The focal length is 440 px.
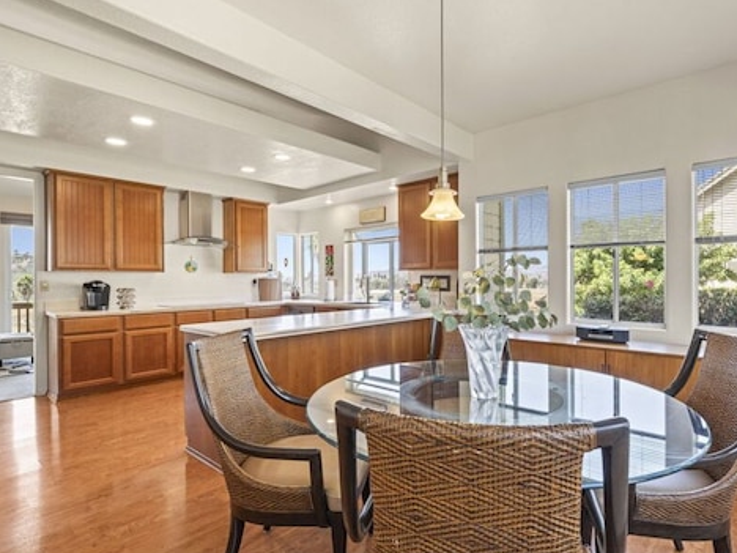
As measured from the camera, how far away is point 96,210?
204 inches

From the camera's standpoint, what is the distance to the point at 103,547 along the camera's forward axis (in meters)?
2.10

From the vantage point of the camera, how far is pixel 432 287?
520cm

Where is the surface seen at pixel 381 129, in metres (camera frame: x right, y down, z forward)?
(0.13, -1.23, 3.68)

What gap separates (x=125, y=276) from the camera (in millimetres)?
5710

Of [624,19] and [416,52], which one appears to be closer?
[624,19]

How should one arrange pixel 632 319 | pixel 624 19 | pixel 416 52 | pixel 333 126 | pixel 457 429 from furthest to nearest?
1. pixel 333 126
2. pixel 632 319
3. pixel 416 52
4. pixel 624 19
5. pixel 457 429

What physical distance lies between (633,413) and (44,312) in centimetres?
570

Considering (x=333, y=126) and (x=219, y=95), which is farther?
(x=333, y=126)

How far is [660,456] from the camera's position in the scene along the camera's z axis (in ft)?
4.01

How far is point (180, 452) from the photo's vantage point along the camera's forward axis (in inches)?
127

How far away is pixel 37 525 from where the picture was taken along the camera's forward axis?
90.9 inches

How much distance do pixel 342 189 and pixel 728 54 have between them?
4169 millimetres

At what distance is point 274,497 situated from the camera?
1.59 metres

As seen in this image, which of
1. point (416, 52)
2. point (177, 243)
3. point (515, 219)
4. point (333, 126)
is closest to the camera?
point (416, 52)

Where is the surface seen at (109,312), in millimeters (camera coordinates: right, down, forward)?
(-2802, 396, 5001)

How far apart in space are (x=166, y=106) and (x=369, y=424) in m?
3.36

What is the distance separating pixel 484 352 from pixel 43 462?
3105 mm

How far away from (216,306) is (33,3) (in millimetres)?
3811

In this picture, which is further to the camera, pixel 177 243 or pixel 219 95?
pixel 177 243

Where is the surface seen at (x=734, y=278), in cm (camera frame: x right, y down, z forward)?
(268, 1, 298)

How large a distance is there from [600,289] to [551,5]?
2359 millimetres

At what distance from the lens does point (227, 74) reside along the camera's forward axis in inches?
137
